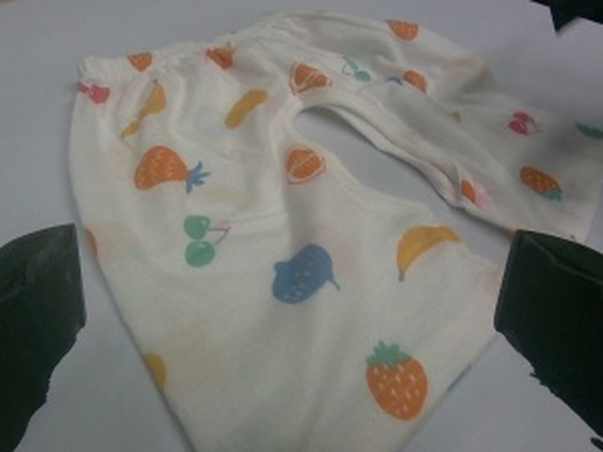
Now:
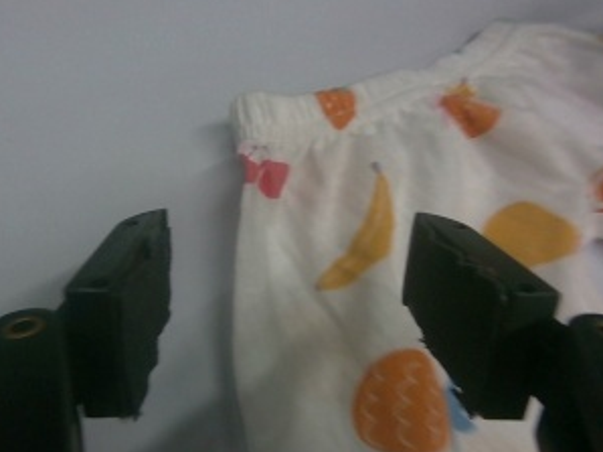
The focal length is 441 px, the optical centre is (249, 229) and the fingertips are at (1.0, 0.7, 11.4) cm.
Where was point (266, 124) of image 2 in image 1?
[95, 70]
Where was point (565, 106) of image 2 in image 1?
[286, 46]
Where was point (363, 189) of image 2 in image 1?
[152, 94]
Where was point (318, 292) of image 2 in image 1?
[122, 139]
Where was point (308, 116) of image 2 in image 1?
[122, 66]
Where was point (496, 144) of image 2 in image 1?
[237, 68]
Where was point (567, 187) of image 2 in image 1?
[269, 79]
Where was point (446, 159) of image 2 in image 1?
[204, 77]
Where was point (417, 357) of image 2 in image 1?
[165, 149]
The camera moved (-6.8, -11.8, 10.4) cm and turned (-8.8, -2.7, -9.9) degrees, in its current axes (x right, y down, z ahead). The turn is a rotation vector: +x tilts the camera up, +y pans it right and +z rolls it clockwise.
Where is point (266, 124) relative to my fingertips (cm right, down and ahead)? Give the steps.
Same point in image 1: (95, 70)
Lens distortion: small
Corrected for the turn = (95, 70) rotated by (8.8, 2.7, 9.9) degrees = (145, -33)
Shift in y = -33 − 124 = -157 px
Pixels from centre = -33 − 229 = -262 px
Depth = (focal length × move down − pixels from centre × move ahead) / shift = (441 × (-11.8) − (-262) × 10.4) / (-157) = (-5203.8 − (-2724.8)) / (-157) = -2479 / (-157) = 15.8 cm
Right of the camera = (x − centre x) × depth / focal length = (266 − 249) × 15.8 / 441 = 0.6 cm
Down from the camera = (y − centre y) × depth / focal length = (124 − 229) × 15.8 / 441 = -3.8 cm
From the fingertips = (right, down, depth) − fingertips = (0.6, -3.8, 15.8) − (1.0, 0.7, 11.4) = (-0.4, -4.5, 4.4) cm
Between the fingers? no
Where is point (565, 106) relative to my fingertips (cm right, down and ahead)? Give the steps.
Same point in image 1: (286, 46)
Lens distortion: small
Corrected for the turn = (286, 46) rotated by (8.8, 2.7, 9.9) degrees = (351, -29)
Shift in x = 351 − 565 = -214 px
Pixels from centre = 351 − 249 = 102 px
Depth = (focal length × move right − pixels from centre × move ahead) / shift = (441 × (-6.8) − 102 × 10.4) / (-214) = (-2998.8 − 1060.8) / (-214) = -4059.6 / (-214) = 19.0 cm
Right of the camera ≈ 13.8 cm
Down from the camera ≈ -5.4 cm
From the fingertips = (right, down, depth) − fingertips = (13.8, -5.4, 19.0) − (1.0, 0.7, 11.4) = (12.8, -6.1, 7.6) cm
Between the fingers? no
